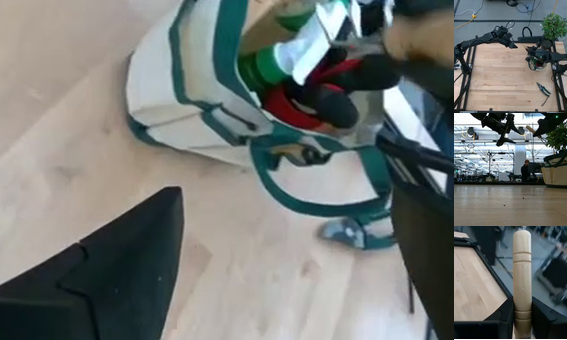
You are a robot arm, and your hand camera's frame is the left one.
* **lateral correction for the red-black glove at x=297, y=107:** right
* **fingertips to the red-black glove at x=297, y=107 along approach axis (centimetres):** 22
